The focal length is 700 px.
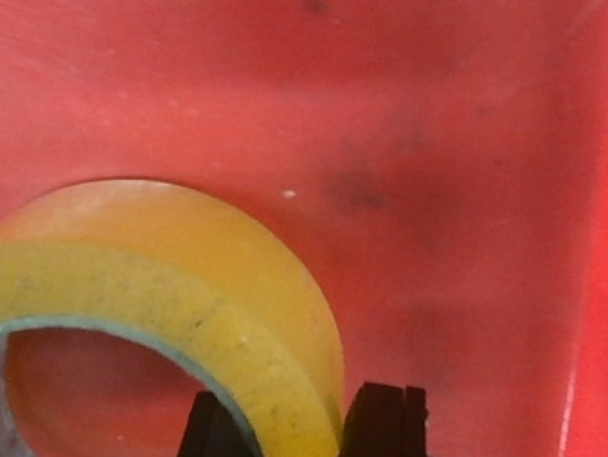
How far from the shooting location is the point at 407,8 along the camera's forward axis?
162mm

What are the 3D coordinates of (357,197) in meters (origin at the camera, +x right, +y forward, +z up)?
(0.014, 0.182, 0.008)

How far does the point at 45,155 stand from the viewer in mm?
178

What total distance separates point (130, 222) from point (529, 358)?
0.126m

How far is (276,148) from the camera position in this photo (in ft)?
0.579

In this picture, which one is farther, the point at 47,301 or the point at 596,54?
the point at 596,54

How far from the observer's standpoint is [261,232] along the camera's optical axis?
173mm

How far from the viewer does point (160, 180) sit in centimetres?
17.9

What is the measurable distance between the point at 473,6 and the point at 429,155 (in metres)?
0.038

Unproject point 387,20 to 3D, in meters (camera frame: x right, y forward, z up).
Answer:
(0.020, 0.163, 0.050)

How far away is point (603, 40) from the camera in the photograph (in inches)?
6.47

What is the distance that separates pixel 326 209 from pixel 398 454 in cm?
7.7

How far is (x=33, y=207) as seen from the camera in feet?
0.503

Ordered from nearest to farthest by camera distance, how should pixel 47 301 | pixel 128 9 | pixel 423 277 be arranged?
pixel 47 301 → pixel 128 9 → pixel 423 277

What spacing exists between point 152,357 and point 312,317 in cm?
6.8

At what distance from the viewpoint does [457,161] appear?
0.177 metres

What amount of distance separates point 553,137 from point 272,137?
72 millimetres

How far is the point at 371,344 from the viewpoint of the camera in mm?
200

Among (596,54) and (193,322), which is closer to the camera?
(193,322)

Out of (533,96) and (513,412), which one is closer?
(533,96)

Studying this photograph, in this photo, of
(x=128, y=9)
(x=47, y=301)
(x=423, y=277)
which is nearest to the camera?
(x=47, y=301)

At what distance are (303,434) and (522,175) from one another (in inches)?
3.61

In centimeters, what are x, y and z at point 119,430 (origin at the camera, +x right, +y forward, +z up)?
(-5.4, 21.1, -6.0)
